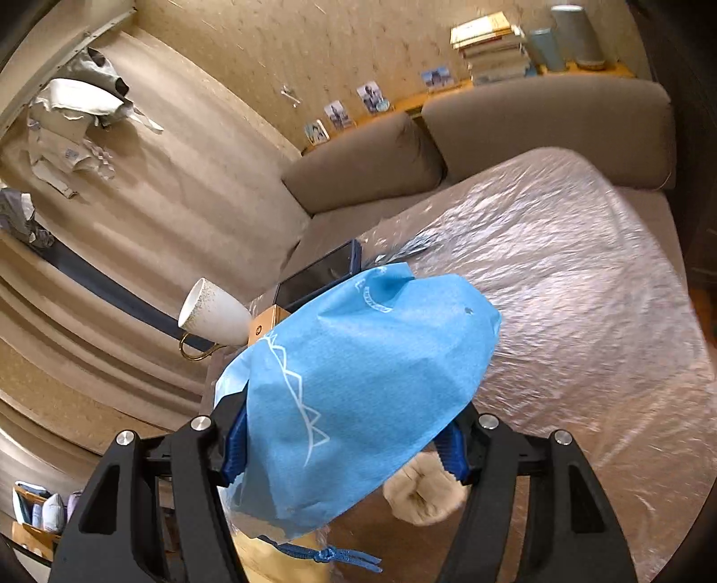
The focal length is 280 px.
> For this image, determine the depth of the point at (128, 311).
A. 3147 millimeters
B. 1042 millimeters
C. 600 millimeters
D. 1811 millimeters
B
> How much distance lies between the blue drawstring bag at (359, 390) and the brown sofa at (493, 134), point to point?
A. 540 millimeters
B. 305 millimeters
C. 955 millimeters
C
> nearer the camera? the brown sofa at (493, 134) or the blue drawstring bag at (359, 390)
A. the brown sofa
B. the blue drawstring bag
B
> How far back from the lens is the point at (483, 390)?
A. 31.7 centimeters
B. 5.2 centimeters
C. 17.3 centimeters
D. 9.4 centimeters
C
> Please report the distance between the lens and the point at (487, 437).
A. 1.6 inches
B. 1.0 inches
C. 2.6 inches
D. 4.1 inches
C
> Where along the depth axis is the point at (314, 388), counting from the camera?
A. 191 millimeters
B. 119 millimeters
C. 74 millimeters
C
